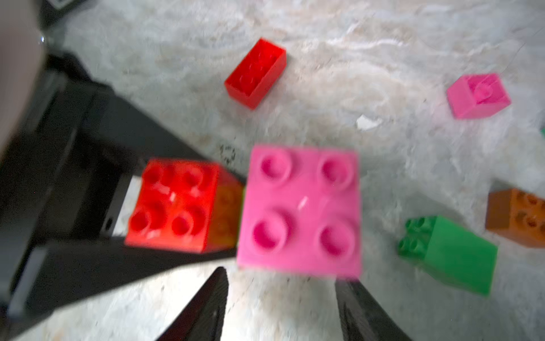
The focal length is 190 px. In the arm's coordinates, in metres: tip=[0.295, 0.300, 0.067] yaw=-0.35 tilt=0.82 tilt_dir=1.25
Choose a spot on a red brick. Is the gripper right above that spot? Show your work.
Red brick: pixel (173, 206)
Spot straight below the gripper: (280, 265)
Gap right in the image ≈ -0.040 m
Gap up in the image ≈ 0.027 m
Image right, in the arm's axes = (cos(yaw), sin(yaw)) = (cos(-0.35), sin(-0.35)) = (0.939, -0.343)
Image up, in the arm's axes = (-sin(yaw), cos(yaw)) = (0.343, 0.939)
Move = gap right × image right + gap up × image up = -0.040 × (0.939, -0.343) + 0.027 × (0.343, 0.939) = (-0.028, 0.039) m
Goal = tip + move = (0.295, 0.300) + (-0.028, 0.039) = (0.267, 0.339) m
Distance to move = √((-0.028)² + 0.039²) = 0.048 m
Lined up (within 0.02 m)? 0.048 ≥ 0.02, so no
